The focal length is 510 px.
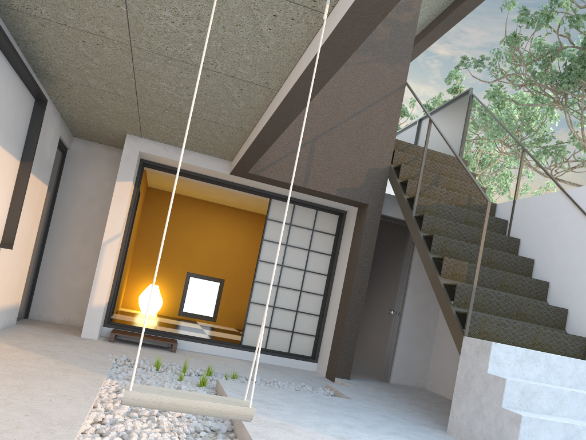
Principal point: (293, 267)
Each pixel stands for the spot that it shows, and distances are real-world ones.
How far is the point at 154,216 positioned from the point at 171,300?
1.44 meters

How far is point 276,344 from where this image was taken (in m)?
6.24

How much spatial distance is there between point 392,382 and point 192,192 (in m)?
4.38

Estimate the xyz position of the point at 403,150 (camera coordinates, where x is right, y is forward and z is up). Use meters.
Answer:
(1.34, 6.13, 1.42)

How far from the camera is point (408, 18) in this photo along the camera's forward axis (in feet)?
19.3

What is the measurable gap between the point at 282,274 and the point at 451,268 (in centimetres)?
242

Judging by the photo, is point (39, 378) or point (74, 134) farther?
point (74, 134)

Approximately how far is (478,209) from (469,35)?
15.9 m

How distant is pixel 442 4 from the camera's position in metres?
7.04

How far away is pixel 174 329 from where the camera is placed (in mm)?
6547

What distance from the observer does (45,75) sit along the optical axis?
13.4ft

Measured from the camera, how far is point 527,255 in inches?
196

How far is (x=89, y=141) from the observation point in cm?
603

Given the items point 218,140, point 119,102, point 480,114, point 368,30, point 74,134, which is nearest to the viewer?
point 368,30

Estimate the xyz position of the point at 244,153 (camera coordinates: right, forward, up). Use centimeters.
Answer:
(-45, 465, 105)

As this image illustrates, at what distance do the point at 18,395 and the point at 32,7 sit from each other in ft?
7.34

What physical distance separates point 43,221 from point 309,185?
3.00 metres

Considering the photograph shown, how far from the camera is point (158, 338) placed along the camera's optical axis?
554cm

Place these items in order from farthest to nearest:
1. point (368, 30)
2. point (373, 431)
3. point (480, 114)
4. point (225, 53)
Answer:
point (480, 114) > point (373, 431) > point (225, 53) > point (368, 30)

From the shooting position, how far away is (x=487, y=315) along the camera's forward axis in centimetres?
413

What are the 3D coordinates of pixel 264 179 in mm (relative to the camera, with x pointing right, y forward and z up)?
(-318, 5552, 968)

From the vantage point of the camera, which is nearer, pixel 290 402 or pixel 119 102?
pixel 290 402

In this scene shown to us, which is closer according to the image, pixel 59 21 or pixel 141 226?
pixel 59 21
